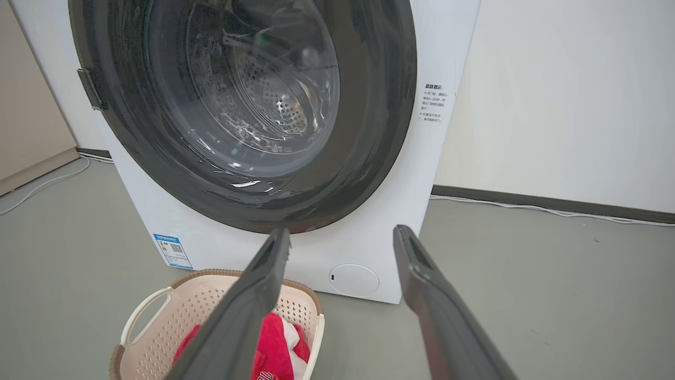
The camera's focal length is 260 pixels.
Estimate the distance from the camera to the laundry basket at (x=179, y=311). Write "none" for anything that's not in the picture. about 51 cm
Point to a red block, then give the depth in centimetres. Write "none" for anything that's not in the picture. none
